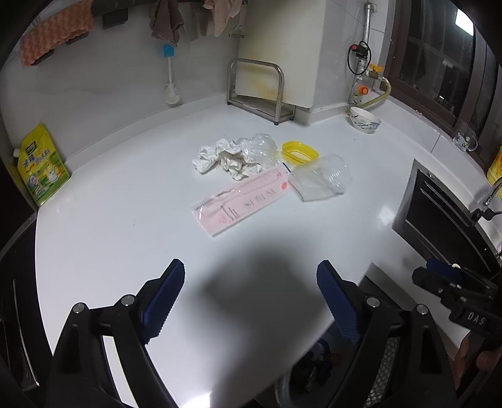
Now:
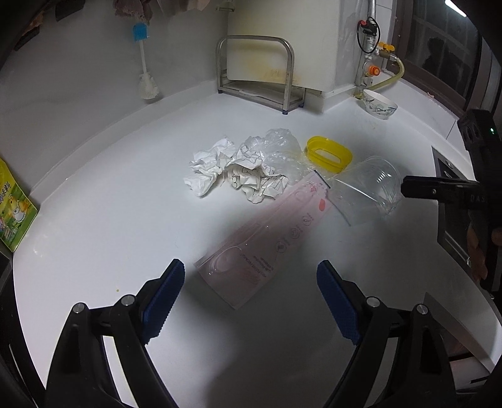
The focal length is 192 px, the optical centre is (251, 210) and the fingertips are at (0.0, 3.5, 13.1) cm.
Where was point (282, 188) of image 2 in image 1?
[256, 172]
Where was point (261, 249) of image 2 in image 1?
[234, 204]
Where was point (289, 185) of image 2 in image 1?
[263, 171]
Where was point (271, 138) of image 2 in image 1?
[254, 139]
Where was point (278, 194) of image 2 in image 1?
[253, 175]
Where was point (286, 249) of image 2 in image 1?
[250, 207]
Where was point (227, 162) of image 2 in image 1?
[221, 151]
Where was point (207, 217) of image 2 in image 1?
[204, 186]
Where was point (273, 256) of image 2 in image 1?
[241, 209]
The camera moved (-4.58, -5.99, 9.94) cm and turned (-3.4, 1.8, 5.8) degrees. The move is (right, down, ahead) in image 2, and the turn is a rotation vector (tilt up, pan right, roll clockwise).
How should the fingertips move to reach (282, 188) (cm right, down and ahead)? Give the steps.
In image 1: (256, 172)
Lens distortion: small
Without the rotation = (256, 172) rotated by (3.4, -1.8, -5.8) degrees = (246, 160)
Shift in x = 246 - 282 = -36 px
Pixels from centre = 246 - 251 = -5 px
Depth = (focal length * move right - pixels from centre * move ahead) / shift = (192 * (-4.58) - (-5) * 9.94) / (-36) = (-879.36 - (-49.7)) / (-36) = -829.66 / (-36) = 23.0 cm
Right of the camera = (x - centre x) * depth / focal length = (282 - 251) * 23.0 / 192 = 3.7 cm
Down from the camera = (y - centre y) * depth / focal length = (188 - 210) * 23.0 / 192 = -2.6 cm
Offset = (right, down, depth) - fingertips = (3.7, -2.6, 23.0) - (0.0, 3.5, 13.1) = (3.7, -6.1, 9.9) cm
Between the fingers? no
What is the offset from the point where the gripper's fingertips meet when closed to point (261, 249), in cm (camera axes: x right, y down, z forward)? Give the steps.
In image 1: (234, 204)
Lens distortion: small
Without the rotation = (234, 204) rotated by (3.4, -1.8, -5.8) degrees = (227, 195)
Shift in y = 195 - 249 = -54 px
Pixels from centre = 195 - 210 = -15 px
Depth = (focal length * move down - pixels from centre * move ahead) / shift = (192 * (-5.99) - (-15) * 9.94) / (-54) = (-1150.08 - (-149.1)) / (-54) = -1000.98 / (-54) = 18.5 cm
Right of the camera = (x - centre x) * depth / focal length = (261 - 251) * 18.5 / 192 = 1.0 cm
Down from the camera = (y - centre y) * depth / focal length = (249 - 210) * 18.5 / 192 = 3.8 cm
Offset = (right, down, depth) - fingertips = (1.0, 3.8, 18.5) - (0.0, 3.5, 13.1) = (1.0, 0.3, 5.4) cm
Between the fingers? no
